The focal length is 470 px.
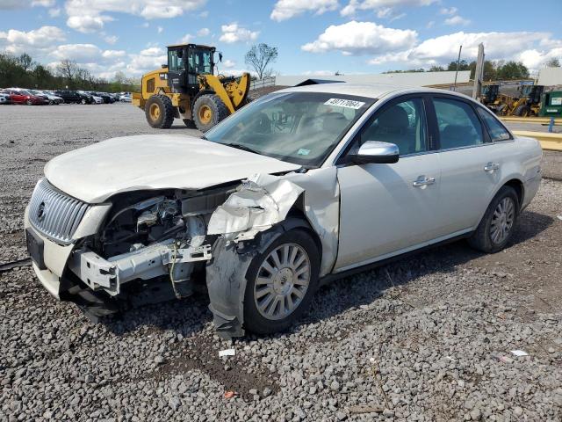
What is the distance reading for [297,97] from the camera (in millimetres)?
4301

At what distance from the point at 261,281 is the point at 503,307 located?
217cm

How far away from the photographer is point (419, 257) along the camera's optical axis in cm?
493

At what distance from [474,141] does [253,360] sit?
10.3 ft

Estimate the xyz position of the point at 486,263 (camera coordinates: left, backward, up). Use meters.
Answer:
(-2.14, -4.91, -0.54)

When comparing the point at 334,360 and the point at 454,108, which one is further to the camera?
the point at 454,108

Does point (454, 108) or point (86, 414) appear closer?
point (86, 414)

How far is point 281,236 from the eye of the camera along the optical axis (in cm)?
307

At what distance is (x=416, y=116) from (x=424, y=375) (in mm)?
2263

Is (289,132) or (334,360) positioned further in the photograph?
(289,132)

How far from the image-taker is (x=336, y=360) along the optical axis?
3.02 metres

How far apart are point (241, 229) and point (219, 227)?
0.52 feet

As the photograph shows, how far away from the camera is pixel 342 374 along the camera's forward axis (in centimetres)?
290

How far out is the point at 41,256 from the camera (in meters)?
3.14

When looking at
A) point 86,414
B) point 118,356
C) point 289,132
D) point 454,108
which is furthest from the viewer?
point 454,108

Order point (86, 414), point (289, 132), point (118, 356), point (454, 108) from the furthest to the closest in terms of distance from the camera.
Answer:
point (454, 108)
point (289, 132)
point (118, 356)
point (86, 414)

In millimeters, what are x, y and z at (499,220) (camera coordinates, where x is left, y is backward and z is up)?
(-2345, -5070, -99)

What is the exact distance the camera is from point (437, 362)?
3.06 metres

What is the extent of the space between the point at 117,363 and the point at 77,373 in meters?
0.23

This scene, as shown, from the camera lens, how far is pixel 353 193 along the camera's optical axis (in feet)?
11.4

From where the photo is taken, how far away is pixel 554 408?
2666mm

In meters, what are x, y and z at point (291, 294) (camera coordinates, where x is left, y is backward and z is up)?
(-0.08, -3.35, -0.59)

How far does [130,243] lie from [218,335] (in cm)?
86
